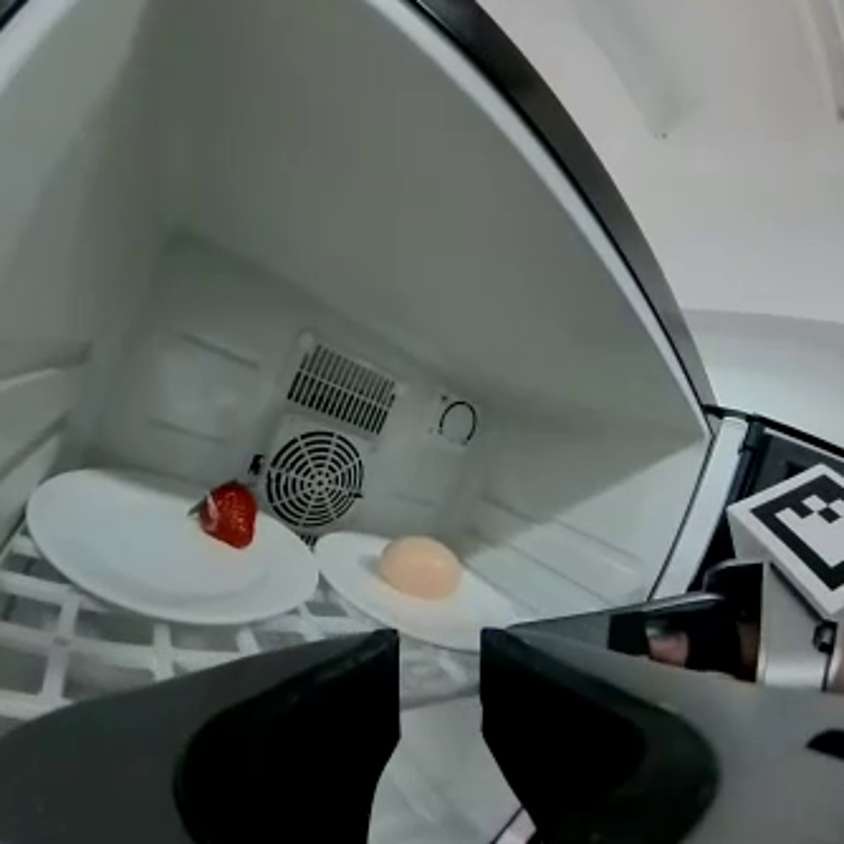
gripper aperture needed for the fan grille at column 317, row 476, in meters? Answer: 0.076 m.
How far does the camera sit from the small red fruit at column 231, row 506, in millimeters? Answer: 196 mm.
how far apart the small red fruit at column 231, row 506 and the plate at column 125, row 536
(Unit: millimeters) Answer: 59 mm.
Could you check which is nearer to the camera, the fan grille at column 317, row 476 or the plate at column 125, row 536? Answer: The plate.
